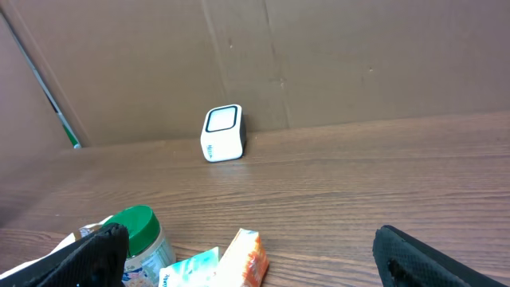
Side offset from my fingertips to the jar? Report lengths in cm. Left: 11.5 centimetres
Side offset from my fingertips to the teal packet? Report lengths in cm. Left: 6.8 centimetres
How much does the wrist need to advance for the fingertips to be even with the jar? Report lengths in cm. Around 13.9 centimetres
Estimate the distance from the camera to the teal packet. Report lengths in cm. Around 27.4 centimetres
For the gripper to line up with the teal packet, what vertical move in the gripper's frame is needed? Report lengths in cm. Down: 17.0 centimetres
